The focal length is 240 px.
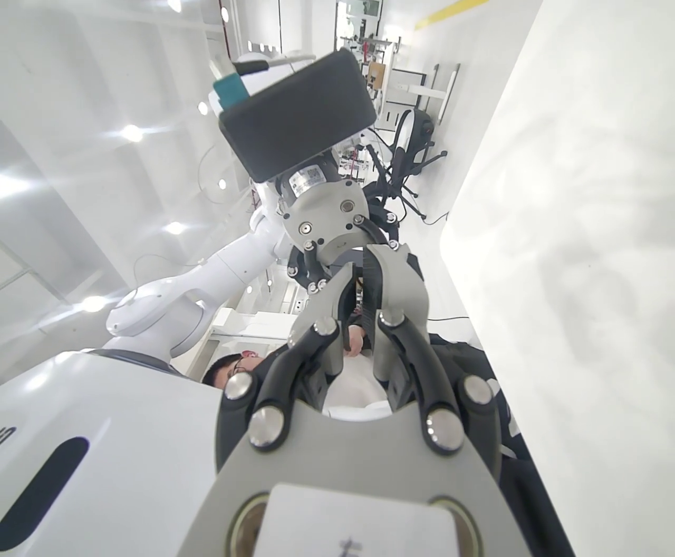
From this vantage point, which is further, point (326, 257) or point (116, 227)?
point (116, 227)

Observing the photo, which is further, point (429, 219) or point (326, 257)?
point (429, 219)

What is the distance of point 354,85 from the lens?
0.10 metres

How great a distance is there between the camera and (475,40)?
191.9 cm

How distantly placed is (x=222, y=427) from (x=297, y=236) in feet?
0.46

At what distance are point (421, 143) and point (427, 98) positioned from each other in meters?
0.73

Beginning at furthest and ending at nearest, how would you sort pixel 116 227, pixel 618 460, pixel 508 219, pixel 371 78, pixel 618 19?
pixel 116 227 > pixel 371 78 > pixel 508 219 > pixel 618 19 > pixel 618 460

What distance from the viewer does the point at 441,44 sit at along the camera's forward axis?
103.43 inches

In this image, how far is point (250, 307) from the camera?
17.906 feet

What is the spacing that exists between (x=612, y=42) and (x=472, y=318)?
355mm

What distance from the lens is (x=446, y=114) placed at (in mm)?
2339

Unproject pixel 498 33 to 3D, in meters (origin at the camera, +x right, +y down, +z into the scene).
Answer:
(0.971, -1.572, 1.626)

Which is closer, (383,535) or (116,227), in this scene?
(383,535)

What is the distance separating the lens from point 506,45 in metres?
1.53

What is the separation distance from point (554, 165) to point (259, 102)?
326mm

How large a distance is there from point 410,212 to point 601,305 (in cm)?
314.8

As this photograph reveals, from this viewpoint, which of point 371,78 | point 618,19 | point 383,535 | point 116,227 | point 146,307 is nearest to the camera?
point 383,535

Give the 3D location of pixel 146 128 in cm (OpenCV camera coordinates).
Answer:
(-339.4, -211.9, 377.0)

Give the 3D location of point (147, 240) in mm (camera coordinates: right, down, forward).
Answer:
(-3576, -335, 3989)

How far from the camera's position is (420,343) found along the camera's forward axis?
0.262ft

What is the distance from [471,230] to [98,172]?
4.93 meters

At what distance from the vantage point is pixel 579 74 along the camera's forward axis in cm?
25.5

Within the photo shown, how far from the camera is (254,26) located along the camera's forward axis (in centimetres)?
476.4
